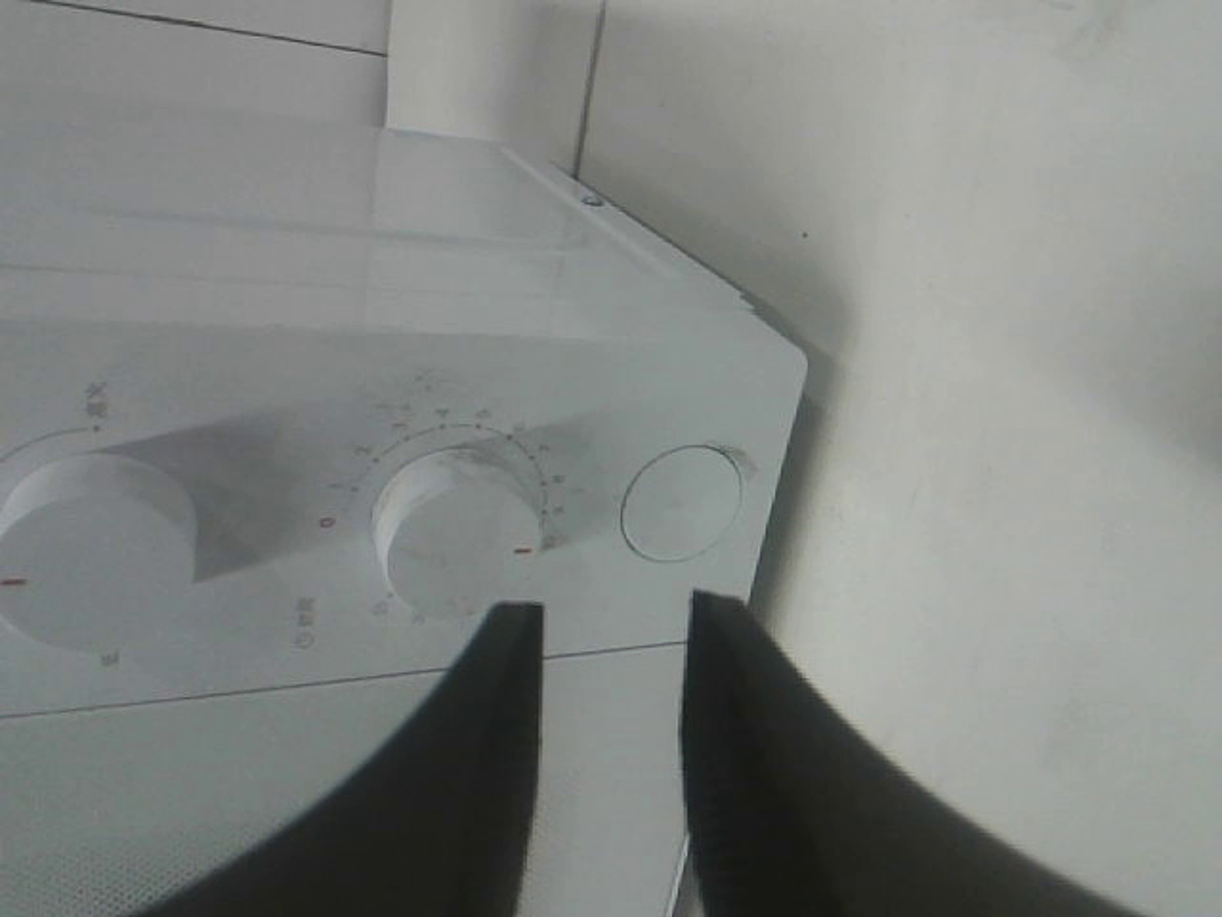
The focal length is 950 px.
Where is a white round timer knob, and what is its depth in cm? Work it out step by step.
Position in the image: (96, 530)
Edges: (98, 453), (98, 650)
Size in pixels = 650 - 453 = 197 px
Physical size: about 4.1 cm
Distance from the camera = focal length * physical size / size in pixels = 950 * 4.1 / 197 = 19.8 cm
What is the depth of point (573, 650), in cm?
26.5
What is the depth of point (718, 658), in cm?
9.9
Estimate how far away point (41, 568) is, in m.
0.189
